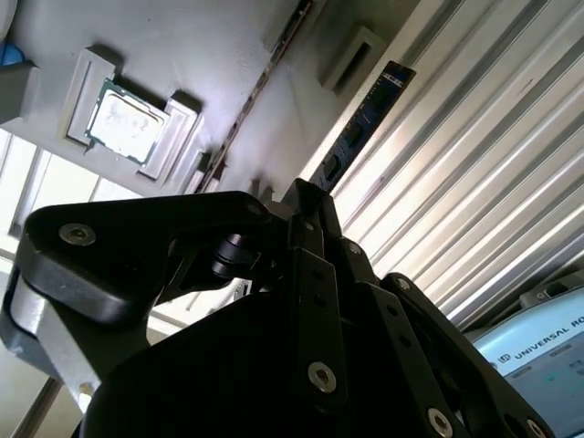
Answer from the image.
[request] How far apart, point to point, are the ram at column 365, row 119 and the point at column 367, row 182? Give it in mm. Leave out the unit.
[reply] 108
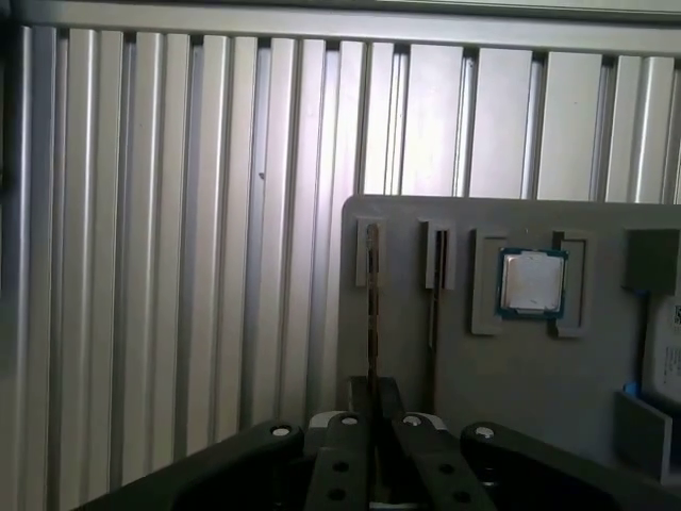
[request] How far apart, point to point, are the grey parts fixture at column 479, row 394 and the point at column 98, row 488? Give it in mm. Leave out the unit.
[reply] 240
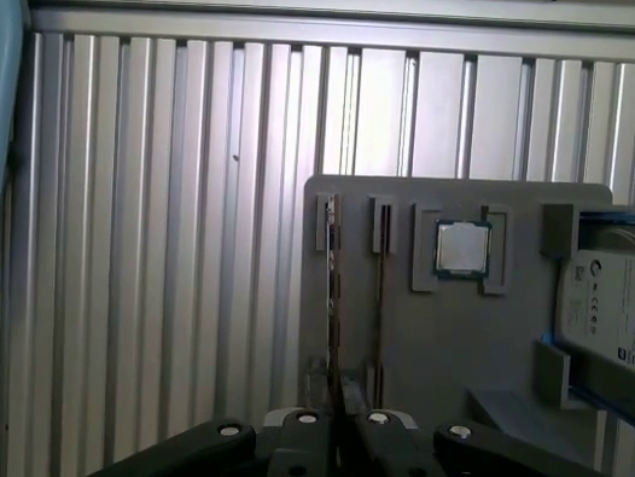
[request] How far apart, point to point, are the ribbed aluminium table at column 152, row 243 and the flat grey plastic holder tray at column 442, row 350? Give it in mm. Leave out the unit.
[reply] 213
